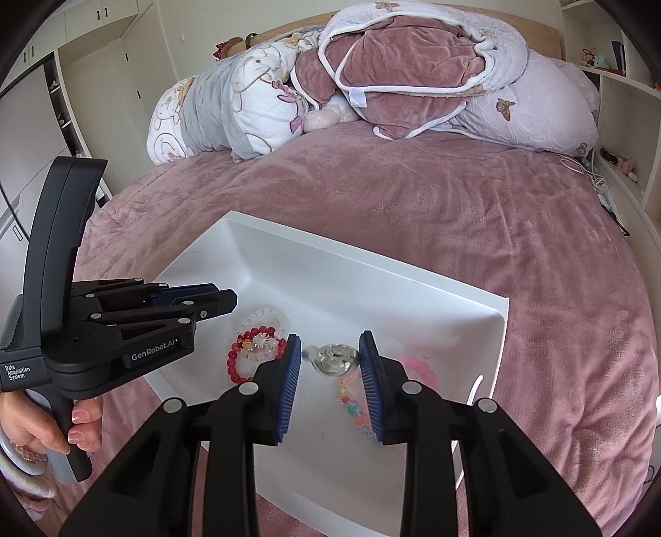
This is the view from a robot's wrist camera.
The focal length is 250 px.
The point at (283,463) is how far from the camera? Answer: approximately 0.177 meters
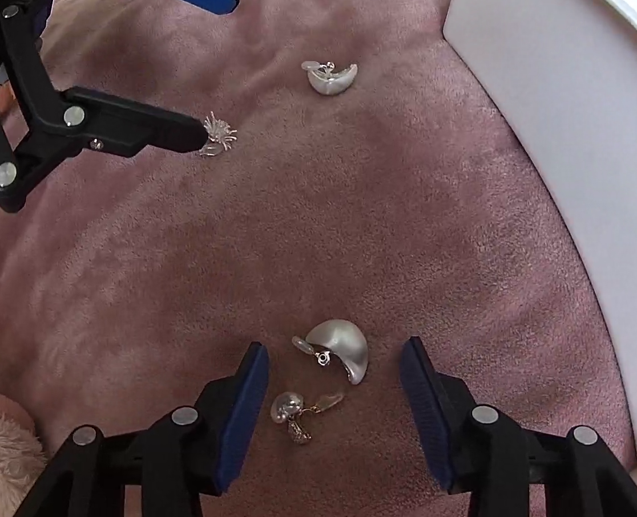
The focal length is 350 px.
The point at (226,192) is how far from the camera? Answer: approximately 0.148 meters
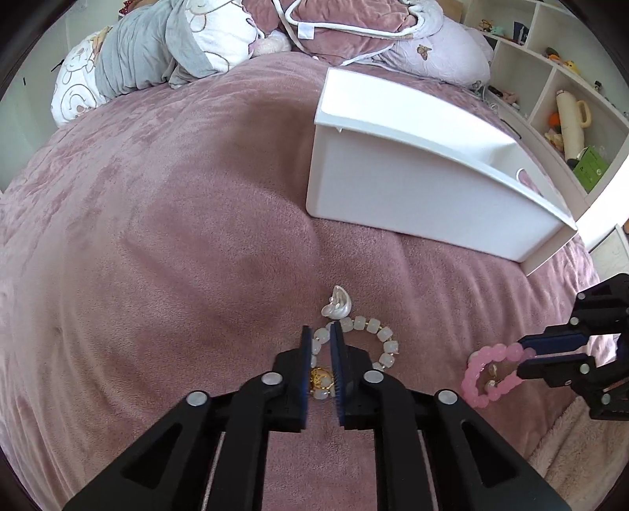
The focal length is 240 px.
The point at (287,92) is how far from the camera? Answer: approximately 0.325 meters
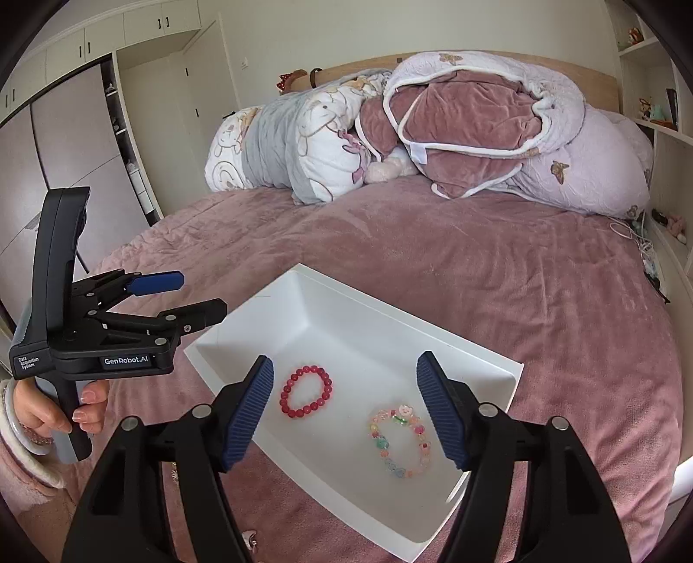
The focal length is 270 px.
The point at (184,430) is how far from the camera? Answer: approximately 0.063 meters
